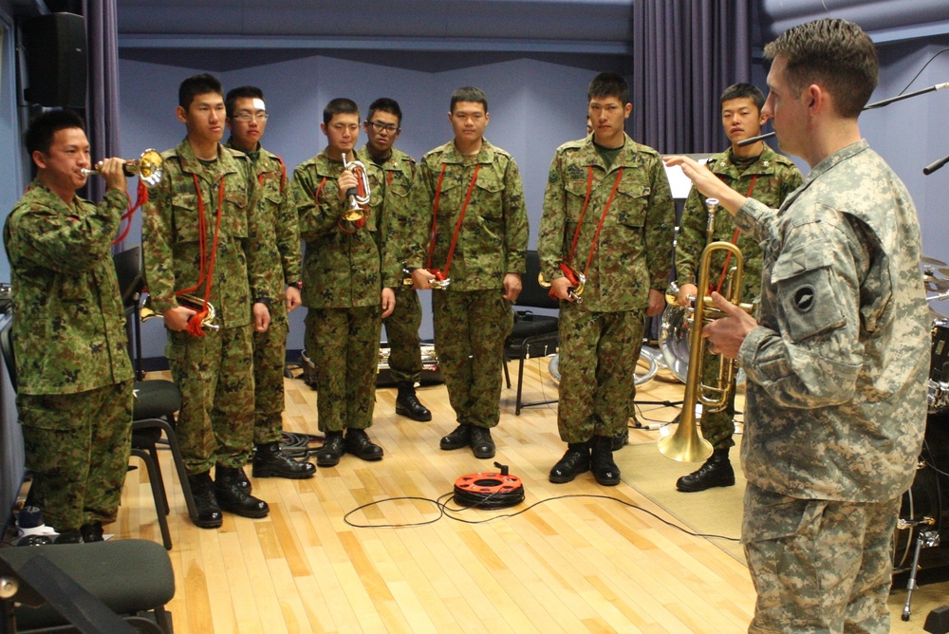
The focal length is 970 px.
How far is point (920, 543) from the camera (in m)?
3.334
